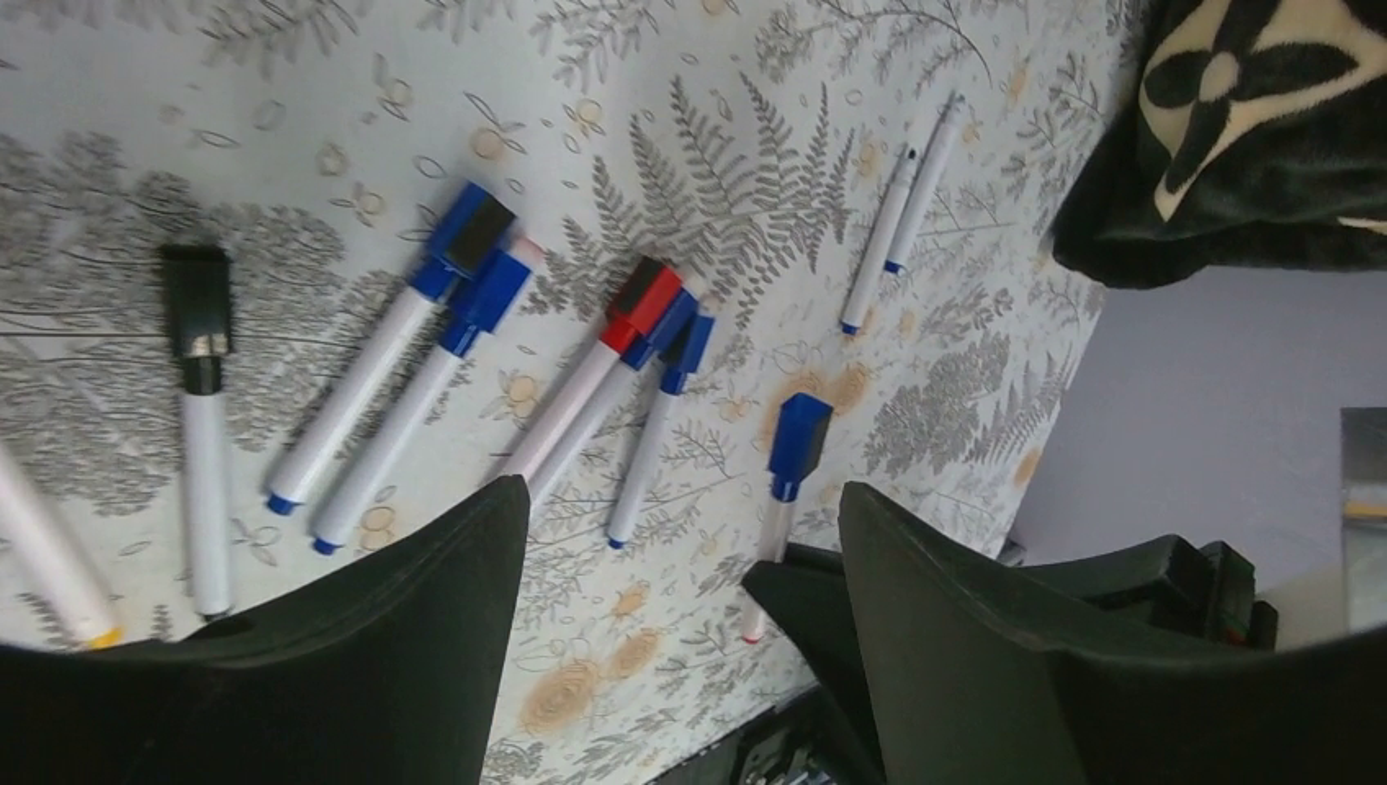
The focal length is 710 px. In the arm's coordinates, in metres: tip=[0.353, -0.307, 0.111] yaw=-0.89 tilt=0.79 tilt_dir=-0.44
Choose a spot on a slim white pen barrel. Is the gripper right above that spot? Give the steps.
Slim white pen barrel: pixel (301, 470)
Going straight down, the gripper lands at: (481, 341)
Offset right in the image ≈ -0.055 m
Offset up in the image ≈ -0.024 m
Image right, in the arm's axes = (cos(yaw), sin(yaw)) = (cos(-0.89), sin(-0.89)) = (0.629, -0.777)
Image up, in the arm's axes = (-sin(yaw), cos(yaw)) = (0.777, 0.629)
Move = offset right * image right + offset up * image up = -0.055 * (0.629, -0.777) + (-0.024) * (0.777, 0.629) = (-0.053, 0.028) m
Goal = tip + move = (0.353, -0.307) + (-0.053, 0.028) = (0.300, -0.279) m
Length of the move = sqrt((-0.053)^2 + 0.028^2) = 0.060 m
Lined up (within 0.02 m)? 0.060 >= 0.02, so no
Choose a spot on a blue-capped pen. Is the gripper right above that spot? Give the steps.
Blue-capped pen: pixel (802, 429)
Going straight down, the gripper lands at: (481, 341)
Offset right in the image ≈ 0.054 m
Offset up in the image ≈ -0.017 m
Image right, in the arm's axes = (cos(yaw), sin(yaw)) = (cos(-0.89), sin(-0.89)) = (0.629, -0.777)
Image up, in the arm's axes = (-sin(yaw), cos(yaw)) = (0.777, 0.629)
Move = offset right * image right + offset up * image up = 0.054 * (0.629, -0.777) + (-0.017) * (0.777, 0.629) = (0.021, -0.053) m
Goal = tip + move = (0.353, -0.307) + (0.021, -0.053) = (0.374, -0.360) m
Length of the move = sqrt(0.021^2 + (-0.053)^2) = 0.057 m
Lined up (within 0.02 m)? 0.057 >= 0.02, so no
